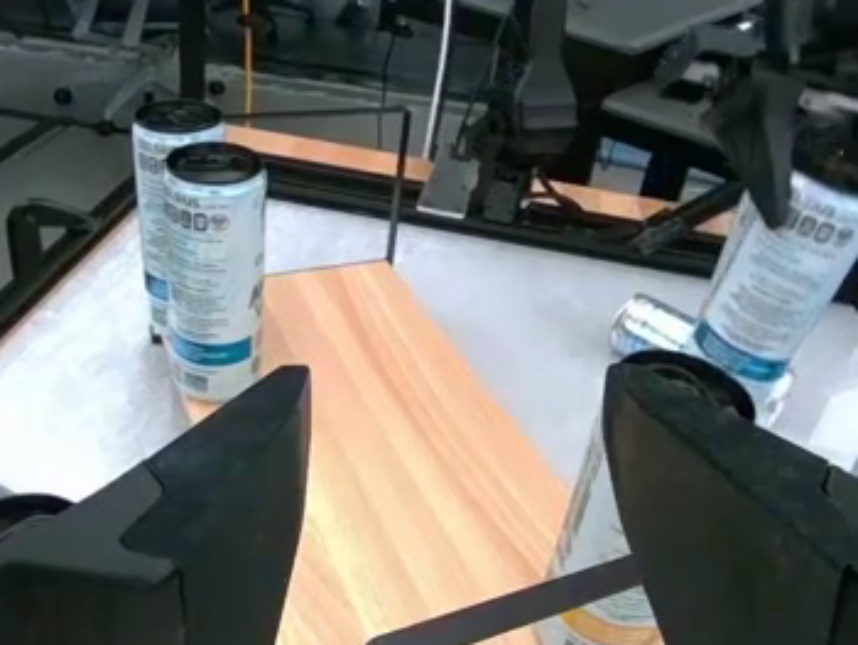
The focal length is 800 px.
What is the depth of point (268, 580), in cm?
8.2
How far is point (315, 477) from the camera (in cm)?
45.9
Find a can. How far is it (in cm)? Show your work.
Location: (216, 180)
Edges: (170, 272), (263, 272)
Size in the image = 263 - 170 = 93 px
Actual size ≈ 5.3 cm
Distance = focal length · actual size / size in the image = 800 · 5.3 / 93 = 45.6 cm
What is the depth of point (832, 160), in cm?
42.8
